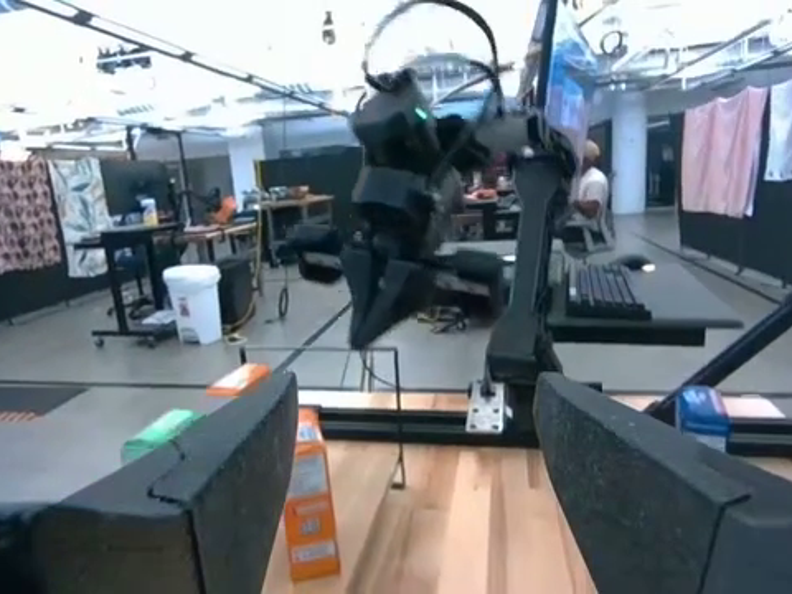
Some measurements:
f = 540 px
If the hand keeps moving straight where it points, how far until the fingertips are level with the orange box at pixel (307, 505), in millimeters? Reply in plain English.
Only counting the approach direction, the orange box at pixel (307, 505) is forward of the fingertip plane by 258 millimeters.
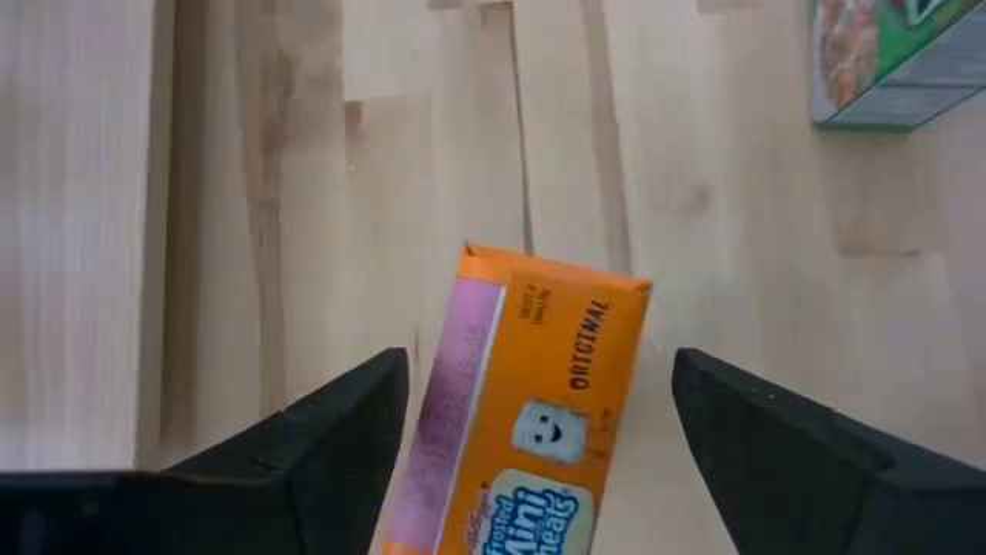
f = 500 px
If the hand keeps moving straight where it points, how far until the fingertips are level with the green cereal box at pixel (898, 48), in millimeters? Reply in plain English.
Only counting the approach direction, the green cereal box at pixel (898, 48) is forward of the fingertip plane by 91 millimeters.
